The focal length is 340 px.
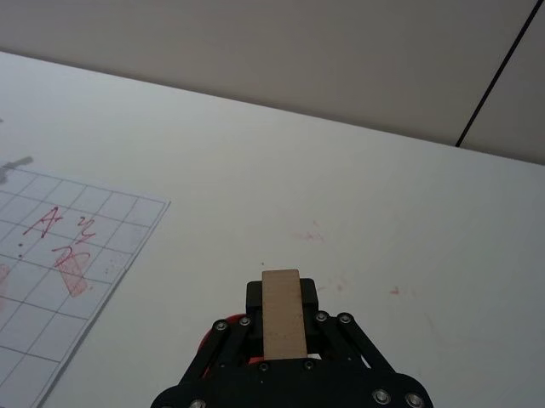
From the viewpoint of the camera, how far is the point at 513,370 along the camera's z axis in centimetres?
22.3

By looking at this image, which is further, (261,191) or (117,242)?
(261,191)

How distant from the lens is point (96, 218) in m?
0.28

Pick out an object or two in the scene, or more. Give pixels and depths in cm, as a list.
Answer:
- matt wooden stamp [283, 313]: 14.4 cm

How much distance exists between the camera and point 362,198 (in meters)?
0.32

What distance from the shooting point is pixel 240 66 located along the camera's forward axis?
15.87 inches

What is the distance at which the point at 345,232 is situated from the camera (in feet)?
0.96

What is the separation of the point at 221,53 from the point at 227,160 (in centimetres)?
14.5

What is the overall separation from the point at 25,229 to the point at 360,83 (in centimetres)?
36.0

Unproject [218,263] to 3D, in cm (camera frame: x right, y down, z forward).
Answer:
(-4.3, 4.6, 25.9)

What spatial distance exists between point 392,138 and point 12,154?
401 mm

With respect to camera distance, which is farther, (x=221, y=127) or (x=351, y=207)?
(x=221, y=127)

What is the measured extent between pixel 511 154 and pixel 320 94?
241mm

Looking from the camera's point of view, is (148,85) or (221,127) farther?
(148,85)

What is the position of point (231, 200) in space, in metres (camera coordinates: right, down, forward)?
(-0.039, -0.004, 0.307)

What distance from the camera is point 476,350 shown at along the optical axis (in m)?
0.23

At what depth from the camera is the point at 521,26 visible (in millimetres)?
311

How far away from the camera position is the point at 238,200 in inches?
12.11
